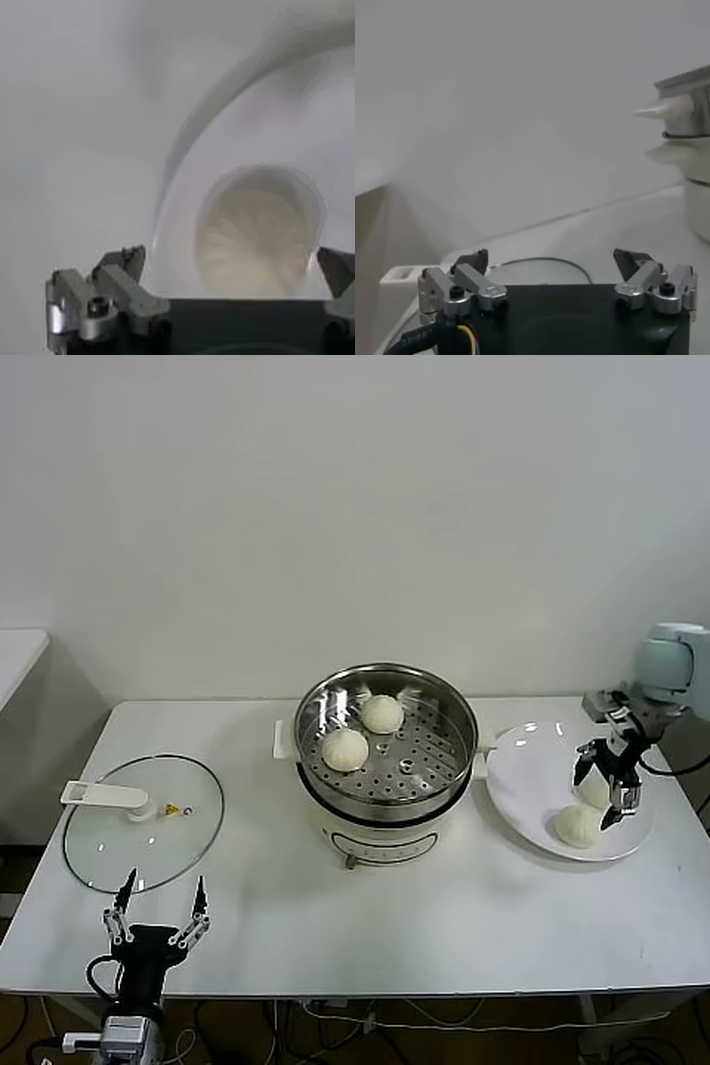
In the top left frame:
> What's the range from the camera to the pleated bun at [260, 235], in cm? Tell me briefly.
The depth of the pleated bun at [260, 235] is 29.0 centimeters.
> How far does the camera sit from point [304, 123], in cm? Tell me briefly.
Point [304, 123] sits 31.5 centimeters from the camera.
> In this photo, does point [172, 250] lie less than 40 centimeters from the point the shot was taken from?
yes
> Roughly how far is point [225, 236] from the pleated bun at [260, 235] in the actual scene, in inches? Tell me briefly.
Measured in 3D, the distance from point [225, 236] to the pleated bun at [260, 235] is 0.9 inches.
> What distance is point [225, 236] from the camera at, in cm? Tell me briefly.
Point [225, 236] appears at a camera distance of 29.2 centimeters.
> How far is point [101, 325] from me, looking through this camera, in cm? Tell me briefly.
The depth of point [101, 325] is 14.7 centimeters.
